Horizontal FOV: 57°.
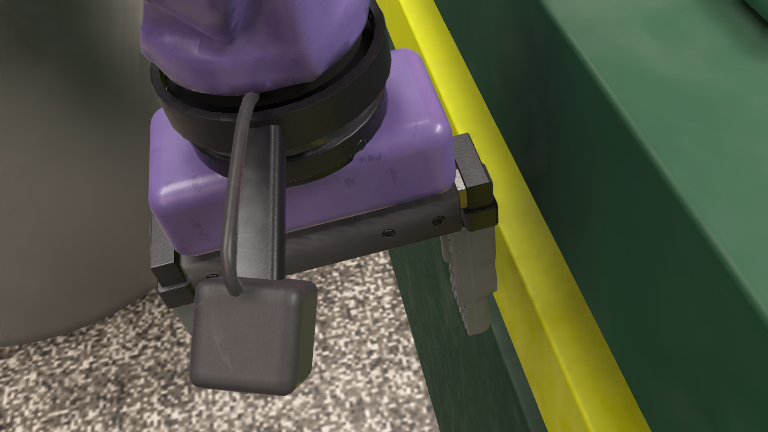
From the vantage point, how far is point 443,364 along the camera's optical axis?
0.71 m

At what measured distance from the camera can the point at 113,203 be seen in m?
1.12

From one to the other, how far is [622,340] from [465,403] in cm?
42.1

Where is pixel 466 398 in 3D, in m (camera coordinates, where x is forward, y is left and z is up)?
(0.605, -0.071, -0.156)

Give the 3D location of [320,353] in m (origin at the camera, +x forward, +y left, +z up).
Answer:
(1.163, 0.104, -0.226)

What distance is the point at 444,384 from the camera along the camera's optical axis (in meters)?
0.73

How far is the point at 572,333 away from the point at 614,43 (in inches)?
5.52

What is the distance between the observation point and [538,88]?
242 millimetres

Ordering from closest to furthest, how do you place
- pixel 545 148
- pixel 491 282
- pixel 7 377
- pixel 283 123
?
pixel 283 123 → pixel 545 148 → pixel 491 282 → pixel 7 377

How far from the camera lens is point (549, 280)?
32.2 centimetres

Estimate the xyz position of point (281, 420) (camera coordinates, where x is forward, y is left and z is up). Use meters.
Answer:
(1.088, 0.157, -0.314)

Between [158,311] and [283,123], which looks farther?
[158,311]

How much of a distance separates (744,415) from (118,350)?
1.18 m

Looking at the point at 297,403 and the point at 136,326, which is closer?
the point at 297,403

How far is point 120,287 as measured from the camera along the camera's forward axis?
1.22 m

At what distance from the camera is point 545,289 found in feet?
1.05

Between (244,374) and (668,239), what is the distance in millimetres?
106

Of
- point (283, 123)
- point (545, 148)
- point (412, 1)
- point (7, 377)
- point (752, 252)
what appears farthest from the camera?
point (7, 377)

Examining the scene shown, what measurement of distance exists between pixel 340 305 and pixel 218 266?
3.281 feet

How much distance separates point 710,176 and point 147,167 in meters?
1.08

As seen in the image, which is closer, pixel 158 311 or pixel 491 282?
pixel 491 282

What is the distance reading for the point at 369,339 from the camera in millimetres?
1175

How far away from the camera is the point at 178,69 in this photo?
18.1 centimetres
